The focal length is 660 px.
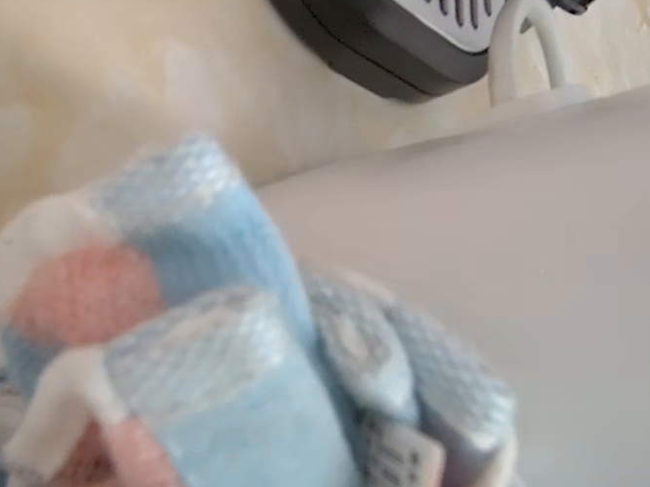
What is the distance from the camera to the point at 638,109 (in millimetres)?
94

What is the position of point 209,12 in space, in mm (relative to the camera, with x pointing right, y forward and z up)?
(-28, 155, 52)

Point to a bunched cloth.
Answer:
(198, 430)

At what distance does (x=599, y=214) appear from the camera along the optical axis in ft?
0.272

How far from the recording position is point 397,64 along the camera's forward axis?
19.3cm

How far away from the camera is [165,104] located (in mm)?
141

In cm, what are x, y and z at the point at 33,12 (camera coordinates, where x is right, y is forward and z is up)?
(-5.6, 11.9, 4.1)

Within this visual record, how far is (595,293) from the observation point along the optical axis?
0.262 feet

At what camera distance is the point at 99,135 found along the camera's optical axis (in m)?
0.128

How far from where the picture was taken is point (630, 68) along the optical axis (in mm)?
421

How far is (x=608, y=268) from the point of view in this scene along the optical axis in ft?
0.263
